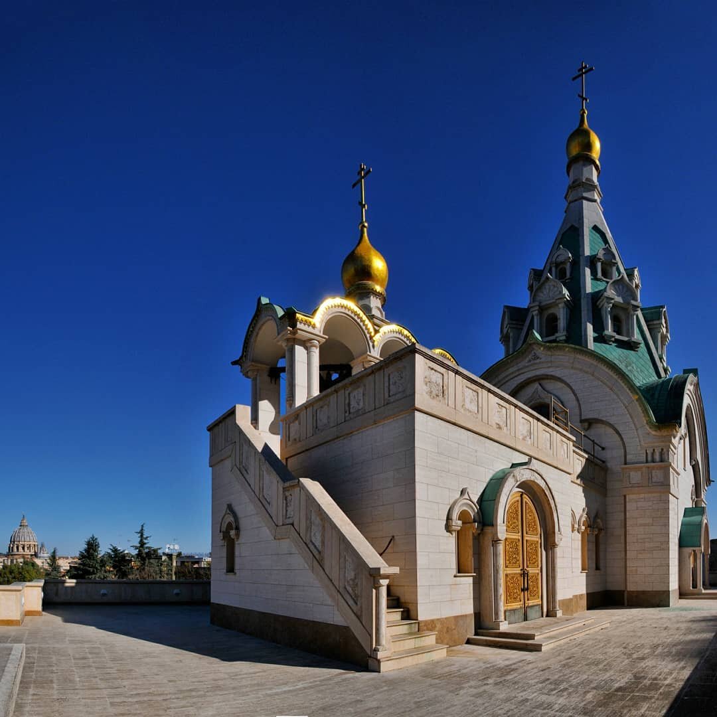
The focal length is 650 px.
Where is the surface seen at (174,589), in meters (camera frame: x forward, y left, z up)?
(19.03, 5.36, -6.76)

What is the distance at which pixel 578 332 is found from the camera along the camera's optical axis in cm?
2250

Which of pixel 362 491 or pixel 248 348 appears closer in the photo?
pixel 362 491

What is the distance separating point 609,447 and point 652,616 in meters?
5.67

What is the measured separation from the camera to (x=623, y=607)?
59.1 ft

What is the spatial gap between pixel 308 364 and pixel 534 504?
19.3 feet

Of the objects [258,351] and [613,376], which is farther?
[613,376]

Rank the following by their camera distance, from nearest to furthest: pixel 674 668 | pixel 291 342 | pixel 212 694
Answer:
pixel 212 694
pixel 674 668
pixel 291 342

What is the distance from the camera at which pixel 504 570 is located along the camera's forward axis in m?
11.6

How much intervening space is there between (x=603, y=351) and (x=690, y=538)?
630 cm

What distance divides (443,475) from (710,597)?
1411 centimetres

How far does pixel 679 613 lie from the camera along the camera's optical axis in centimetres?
1576

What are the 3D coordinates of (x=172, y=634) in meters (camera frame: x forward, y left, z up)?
(11.98, 3.41, -5.07)

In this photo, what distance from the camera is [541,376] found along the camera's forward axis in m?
21.4

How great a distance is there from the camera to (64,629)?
40.4 ft

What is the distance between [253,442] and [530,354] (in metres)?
12.2

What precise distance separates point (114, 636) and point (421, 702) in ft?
23.2

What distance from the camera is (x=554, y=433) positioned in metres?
15.1

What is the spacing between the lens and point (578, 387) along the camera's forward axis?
67.7 feet

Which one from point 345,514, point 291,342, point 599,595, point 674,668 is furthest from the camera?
point 599,595

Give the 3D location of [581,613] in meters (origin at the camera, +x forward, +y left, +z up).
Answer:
(15.24, -5.21, -5.95)

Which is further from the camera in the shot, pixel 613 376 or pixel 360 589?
pixel 613 376

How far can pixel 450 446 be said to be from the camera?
10.7 m
